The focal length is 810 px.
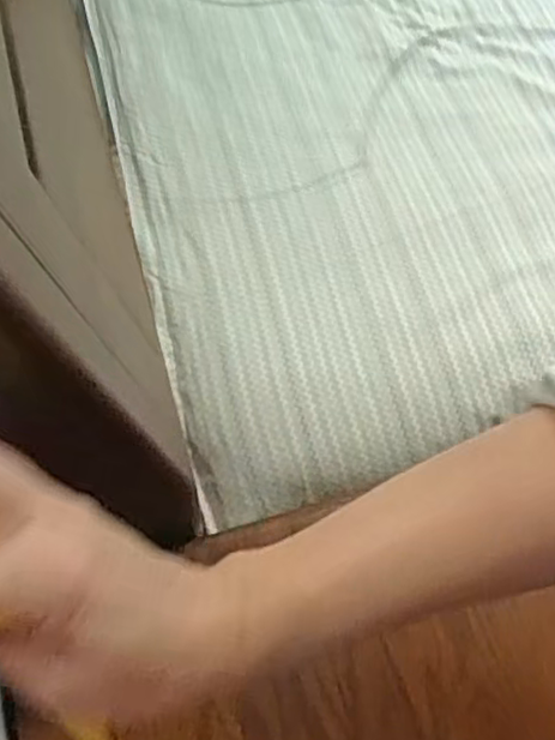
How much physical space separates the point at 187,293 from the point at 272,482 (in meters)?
0.20

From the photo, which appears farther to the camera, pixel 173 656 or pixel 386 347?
pixel 386 347

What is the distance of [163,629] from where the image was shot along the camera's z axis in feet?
0.97

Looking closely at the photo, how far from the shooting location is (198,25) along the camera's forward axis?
3.255ft

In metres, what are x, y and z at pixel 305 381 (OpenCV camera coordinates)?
(0.027, 0.010, 0.750)

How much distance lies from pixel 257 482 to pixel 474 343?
0.25 metres

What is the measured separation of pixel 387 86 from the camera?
925 millimetres

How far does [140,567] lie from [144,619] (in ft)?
0.07

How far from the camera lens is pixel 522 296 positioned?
0.80 metres

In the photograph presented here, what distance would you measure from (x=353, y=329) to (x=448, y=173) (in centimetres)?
24.2

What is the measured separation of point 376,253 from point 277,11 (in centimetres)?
37.0

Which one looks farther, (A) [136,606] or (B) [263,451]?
(B) [263,451]

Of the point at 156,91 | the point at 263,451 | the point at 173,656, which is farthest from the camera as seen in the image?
the point at 156,91

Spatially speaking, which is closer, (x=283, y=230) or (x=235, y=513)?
(x=235, y=513)

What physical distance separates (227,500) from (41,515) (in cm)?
45.0

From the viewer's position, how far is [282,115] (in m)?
0.91

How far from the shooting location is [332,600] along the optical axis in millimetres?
321

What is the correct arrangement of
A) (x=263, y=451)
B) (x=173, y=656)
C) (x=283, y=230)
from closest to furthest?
(x=173, y=656), (x=263, y=451), (x=283, y=230)

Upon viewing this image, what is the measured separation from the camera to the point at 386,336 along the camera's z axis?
774 millimetres

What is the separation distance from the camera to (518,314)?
2.595ft

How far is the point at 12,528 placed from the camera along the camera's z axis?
289mm

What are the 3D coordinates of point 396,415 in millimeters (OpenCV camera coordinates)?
(112, 41, 749)

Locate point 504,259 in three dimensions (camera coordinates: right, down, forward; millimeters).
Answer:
(239, -117, 825)
